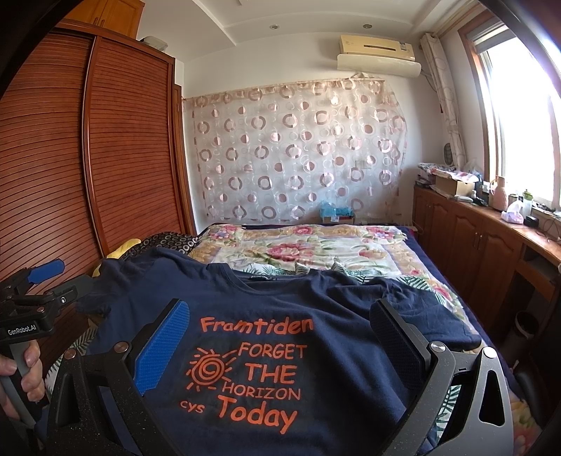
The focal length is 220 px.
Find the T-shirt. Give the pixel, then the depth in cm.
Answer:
(316, 309), 34.2 cm

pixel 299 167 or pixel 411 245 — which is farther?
pixel 299 167

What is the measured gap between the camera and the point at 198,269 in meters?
0.448

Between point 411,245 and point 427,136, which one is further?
point 427,136

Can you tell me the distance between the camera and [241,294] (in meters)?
0.408

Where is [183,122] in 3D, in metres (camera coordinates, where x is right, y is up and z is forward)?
(-1.078, 1.318, 2.025)

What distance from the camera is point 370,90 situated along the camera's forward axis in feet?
5.300

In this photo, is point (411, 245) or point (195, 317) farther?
point (411, 245)

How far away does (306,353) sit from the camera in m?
0.268

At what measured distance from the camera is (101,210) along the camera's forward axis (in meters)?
0.735

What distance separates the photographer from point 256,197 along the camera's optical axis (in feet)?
7.198

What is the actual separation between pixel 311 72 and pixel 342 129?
2.226 feet

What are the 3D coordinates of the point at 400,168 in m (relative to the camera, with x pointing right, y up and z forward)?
(1.211, 0.699, 1.830)

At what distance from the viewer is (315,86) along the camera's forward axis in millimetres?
1709

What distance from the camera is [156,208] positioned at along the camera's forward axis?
1.147 metres

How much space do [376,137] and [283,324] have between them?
2.049 m

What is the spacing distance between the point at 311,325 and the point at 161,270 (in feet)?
0.999

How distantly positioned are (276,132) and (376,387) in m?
2.132
